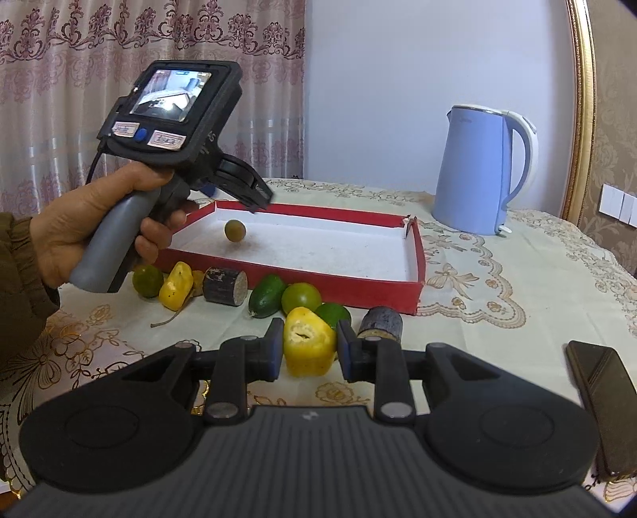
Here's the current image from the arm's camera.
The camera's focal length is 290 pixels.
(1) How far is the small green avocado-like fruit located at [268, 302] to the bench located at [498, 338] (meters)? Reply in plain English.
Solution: Straight-line distance, the small green avocado-like fruit located at [268, 302] to the bench located at [498, 338]: 0.218 m.
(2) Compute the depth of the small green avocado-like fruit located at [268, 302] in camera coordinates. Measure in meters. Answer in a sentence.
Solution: The camera sees the small green avocado-like fruit located at [268, 302] at a depth of 0.255 m.
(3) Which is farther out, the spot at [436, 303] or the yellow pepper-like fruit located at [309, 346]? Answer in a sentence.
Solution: Comparing how far the spot at [436, 303] and the yellow pepper-like fruit located at [309, 346] are from the camera, the farther is the spot at [436, 303].
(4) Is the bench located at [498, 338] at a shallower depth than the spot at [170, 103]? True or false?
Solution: false
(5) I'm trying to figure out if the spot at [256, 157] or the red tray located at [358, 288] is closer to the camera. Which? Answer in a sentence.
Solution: Comparing the spot at [256, 157] with the red tray located at [358, 288], the nearer to the camera is the red tray located at [358, 288].
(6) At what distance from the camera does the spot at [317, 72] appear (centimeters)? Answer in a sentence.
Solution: In camera coordinates, the spot at [317, 72] has a depth of 129.0 cm.
